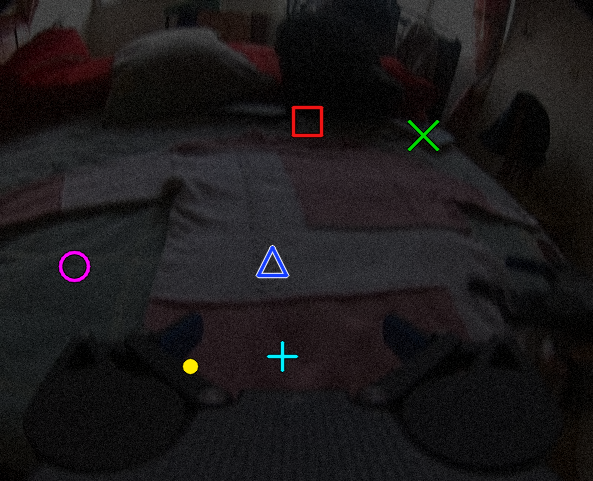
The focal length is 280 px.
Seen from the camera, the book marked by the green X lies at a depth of 72.1 cm.
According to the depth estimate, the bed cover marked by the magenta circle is 20.8 cm from the camera.
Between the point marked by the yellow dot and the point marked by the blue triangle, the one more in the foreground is the point marked by the yellow dot.
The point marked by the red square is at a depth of 63.4 cm.
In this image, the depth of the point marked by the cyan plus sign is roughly 19.4 cm.
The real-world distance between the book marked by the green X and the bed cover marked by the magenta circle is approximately 87.1 cm.
